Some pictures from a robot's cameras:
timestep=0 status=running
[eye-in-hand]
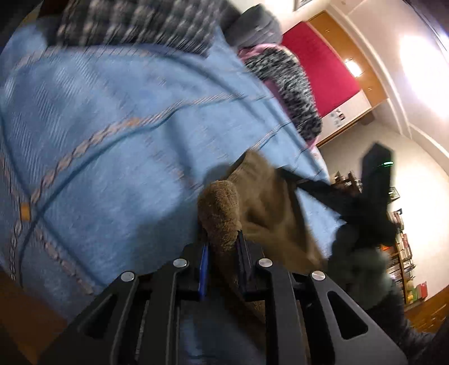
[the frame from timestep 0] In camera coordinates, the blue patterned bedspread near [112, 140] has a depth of eleven centimetres.
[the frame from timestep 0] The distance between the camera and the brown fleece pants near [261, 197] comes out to nineteen centimetres.
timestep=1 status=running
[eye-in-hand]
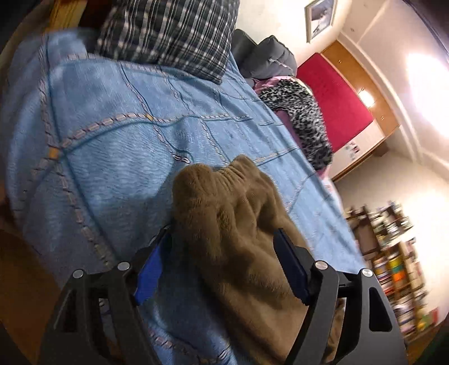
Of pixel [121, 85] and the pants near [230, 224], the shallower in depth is the pants near [230, 224].
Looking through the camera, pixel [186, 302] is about eleven centimetres away.
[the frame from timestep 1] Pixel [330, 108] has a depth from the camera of two hundred seventy-three centimetres.
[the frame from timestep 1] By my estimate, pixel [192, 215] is twelve centimetres from the camera.
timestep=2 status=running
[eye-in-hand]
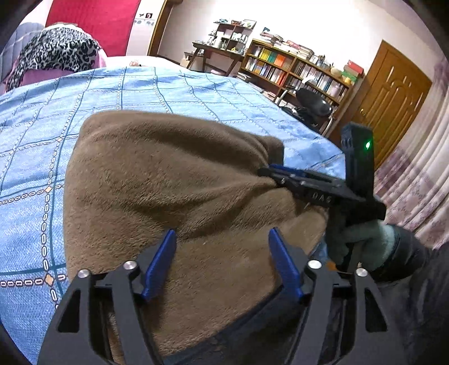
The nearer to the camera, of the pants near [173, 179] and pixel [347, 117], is the pants near [173, 179].
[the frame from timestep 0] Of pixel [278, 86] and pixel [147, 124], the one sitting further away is pixel [278, 86].
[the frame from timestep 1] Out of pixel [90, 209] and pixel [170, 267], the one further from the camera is pixel [170, 267].
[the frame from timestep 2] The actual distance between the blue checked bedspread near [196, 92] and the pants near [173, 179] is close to fifty-four centimetres.
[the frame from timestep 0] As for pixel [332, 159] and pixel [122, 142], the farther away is pixel [332, 159].
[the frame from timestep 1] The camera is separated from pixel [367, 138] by two hundred seventy-three centimetres.
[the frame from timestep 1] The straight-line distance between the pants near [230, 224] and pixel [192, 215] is three centimetres.
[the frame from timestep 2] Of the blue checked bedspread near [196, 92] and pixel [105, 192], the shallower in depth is pixel [105, 192].
